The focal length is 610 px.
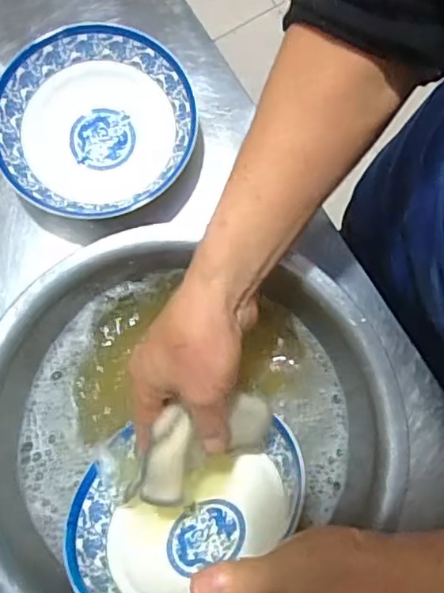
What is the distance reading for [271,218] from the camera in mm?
389

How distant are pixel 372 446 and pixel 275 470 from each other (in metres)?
0.10

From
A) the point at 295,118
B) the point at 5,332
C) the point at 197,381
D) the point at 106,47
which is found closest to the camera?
the point at 295,118

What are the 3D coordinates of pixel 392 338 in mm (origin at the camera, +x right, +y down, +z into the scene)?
(175, 42, 621)

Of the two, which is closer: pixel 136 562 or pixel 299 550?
pixel 299 550

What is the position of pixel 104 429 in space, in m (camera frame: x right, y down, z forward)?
(-0.107, 0.121, 0.565)

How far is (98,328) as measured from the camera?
0.56m

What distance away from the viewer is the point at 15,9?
66.2cm

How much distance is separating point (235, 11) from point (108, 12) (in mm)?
938

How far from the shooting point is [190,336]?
0.40 metres

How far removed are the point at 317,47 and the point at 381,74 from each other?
0.147ft

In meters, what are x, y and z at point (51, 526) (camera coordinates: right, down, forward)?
(-0.148, 0.198, 0.544)

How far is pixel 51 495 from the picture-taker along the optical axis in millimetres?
550

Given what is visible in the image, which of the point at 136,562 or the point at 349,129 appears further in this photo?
the point at 136,562

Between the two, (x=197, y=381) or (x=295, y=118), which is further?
(x=197, y=381)

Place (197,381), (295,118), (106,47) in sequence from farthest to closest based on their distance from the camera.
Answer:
(106,47)
(197,381)
(295,118)

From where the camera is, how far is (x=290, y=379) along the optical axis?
567mm

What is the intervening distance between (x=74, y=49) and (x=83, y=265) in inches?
9.43

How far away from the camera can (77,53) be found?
605 millimetres

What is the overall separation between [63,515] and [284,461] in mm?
202

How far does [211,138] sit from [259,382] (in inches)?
10.59

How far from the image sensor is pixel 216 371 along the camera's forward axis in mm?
407

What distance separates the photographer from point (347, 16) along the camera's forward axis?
34.3 cm
